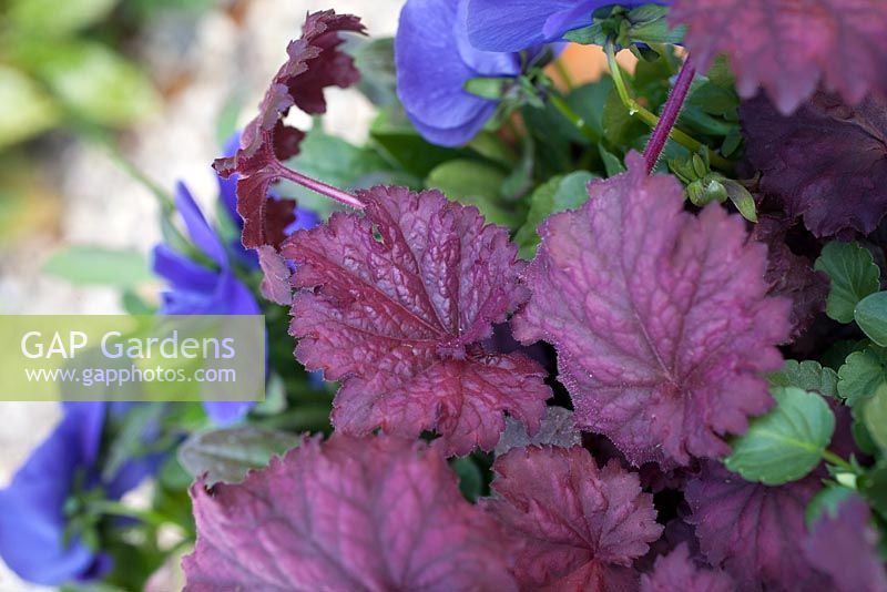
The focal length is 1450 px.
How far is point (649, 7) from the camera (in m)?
0.298
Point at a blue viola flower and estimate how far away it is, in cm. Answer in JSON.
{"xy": [203, 285], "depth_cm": 40.5}
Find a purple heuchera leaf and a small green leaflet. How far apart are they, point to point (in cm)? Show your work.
Purple heuchera leaf: at (655, 317), depth ≈ 28.1 cm
Small green leaflet: at (233, 451), depth ≈ 38.3 cm
Gap in the image plane ≈ 10.3 cm
Depth gap = 38.3 - 28.1 = 10.2 cm
Straight-line distance = √(gap in the image plane² + depth gap²) = √(10.3² + 10.2²) = 14.5 cm
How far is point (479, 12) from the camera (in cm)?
30.4
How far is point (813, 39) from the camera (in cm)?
25.4
